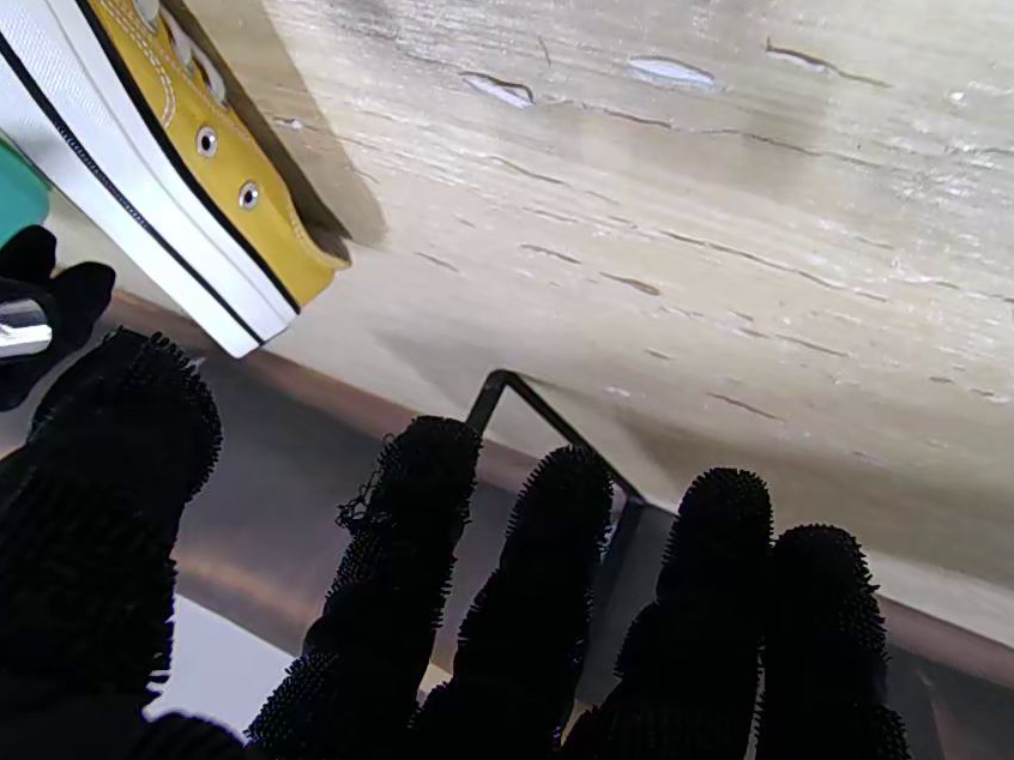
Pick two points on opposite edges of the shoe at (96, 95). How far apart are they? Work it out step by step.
Actual size ≈ 5.8 cm
Endpoints: (32, 160), (173, 20)
Size in the image = √((173 - 32)² + (160 - 20)²) = 199 px
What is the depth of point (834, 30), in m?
0.114
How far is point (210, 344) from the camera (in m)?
0.611
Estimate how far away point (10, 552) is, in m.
0.061
